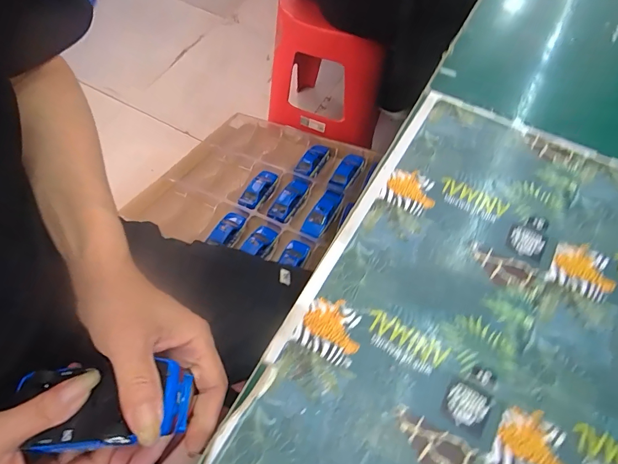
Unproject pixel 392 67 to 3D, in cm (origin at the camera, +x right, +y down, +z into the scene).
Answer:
(20.8, -41.0, 93.8)

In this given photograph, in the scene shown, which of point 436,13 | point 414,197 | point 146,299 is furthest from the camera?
point 436,13

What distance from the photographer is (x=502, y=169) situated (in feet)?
1.106

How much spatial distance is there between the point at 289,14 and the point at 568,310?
0.853 meters

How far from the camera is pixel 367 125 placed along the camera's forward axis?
1.121 metres

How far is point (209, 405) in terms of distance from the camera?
0.271 m

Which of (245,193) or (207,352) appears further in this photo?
(245,193)

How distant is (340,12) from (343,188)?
389mm

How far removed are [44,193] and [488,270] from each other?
35.9cm

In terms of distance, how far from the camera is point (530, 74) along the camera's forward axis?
53.0 centimetres

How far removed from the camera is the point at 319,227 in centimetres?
83.8

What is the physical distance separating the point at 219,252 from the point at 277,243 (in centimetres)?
29.6

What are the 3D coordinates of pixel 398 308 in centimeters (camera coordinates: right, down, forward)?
(6.6, 5.6, 27.8)

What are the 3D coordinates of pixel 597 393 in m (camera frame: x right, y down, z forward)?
(0.192, 0.107, 0.250)

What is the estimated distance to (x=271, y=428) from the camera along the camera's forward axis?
0.786ft

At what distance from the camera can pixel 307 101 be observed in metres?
1.426

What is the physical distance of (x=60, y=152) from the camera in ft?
1.030

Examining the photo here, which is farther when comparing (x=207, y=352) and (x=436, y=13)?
(x=436, y=13)

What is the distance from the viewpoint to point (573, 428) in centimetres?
23.9

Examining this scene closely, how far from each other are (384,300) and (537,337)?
10.9 cm

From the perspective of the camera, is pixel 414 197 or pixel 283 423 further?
pixel 414 197

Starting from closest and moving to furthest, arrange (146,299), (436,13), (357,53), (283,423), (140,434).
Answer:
(140,434) → (283,423) → (146,299) → (436,13) → (357,53)

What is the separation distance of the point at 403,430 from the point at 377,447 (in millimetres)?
20
